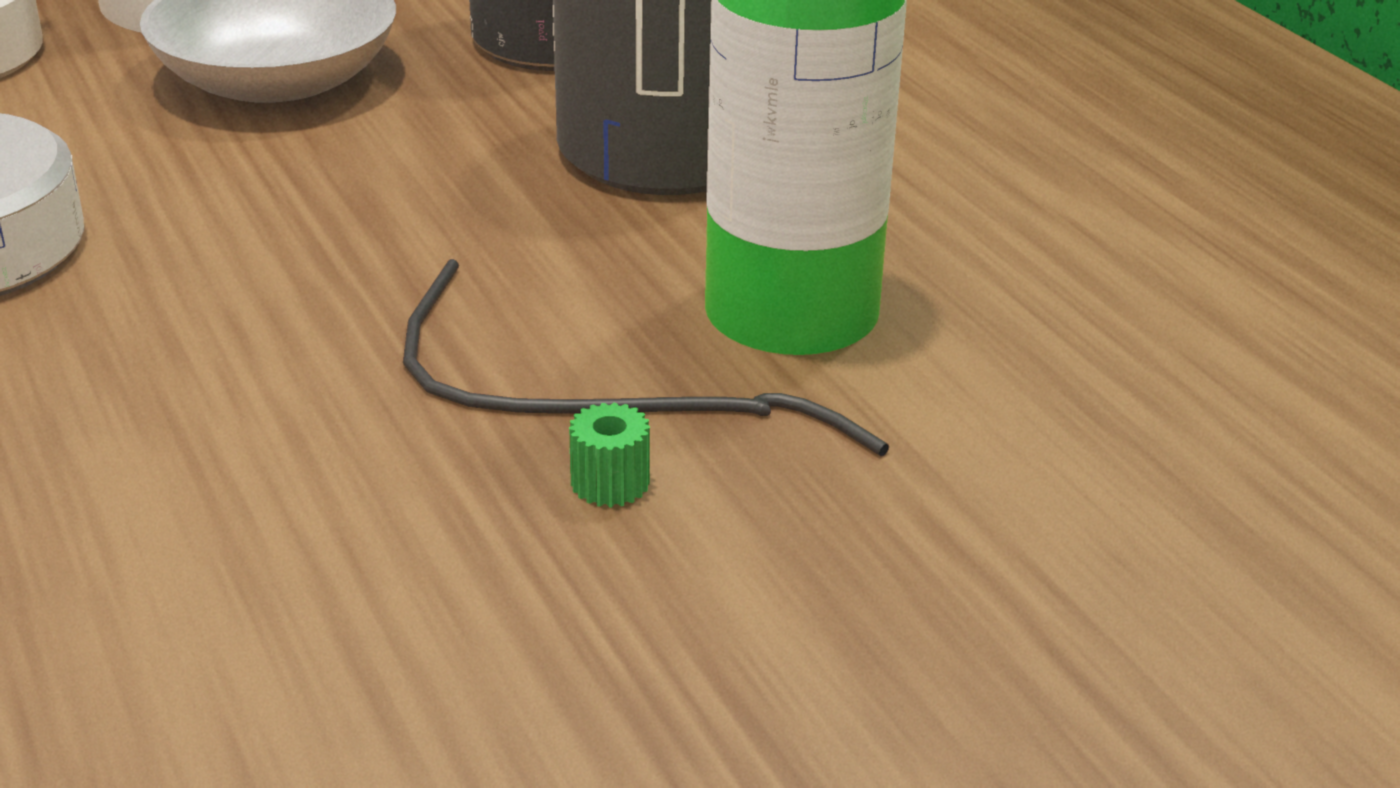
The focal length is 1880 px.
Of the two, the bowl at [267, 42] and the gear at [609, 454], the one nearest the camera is the gear.
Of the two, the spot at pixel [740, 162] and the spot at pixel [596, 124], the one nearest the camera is the spot at pixel [740, 162].
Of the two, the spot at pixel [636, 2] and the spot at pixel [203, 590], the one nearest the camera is the spot at pixel [203, 590].
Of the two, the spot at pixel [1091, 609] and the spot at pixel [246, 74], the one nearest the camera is the spot at pixel [1091, 609].
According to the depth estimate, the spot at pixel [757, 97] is 0.572 metres from the camera.
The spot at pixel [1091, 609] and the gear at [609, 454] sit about 0.142 metres from each other.
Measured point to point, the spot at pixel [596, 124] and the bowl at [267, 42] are 0.191 metres apart.
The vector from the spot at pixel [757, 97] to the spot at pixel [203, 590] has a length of 0.218 metres.
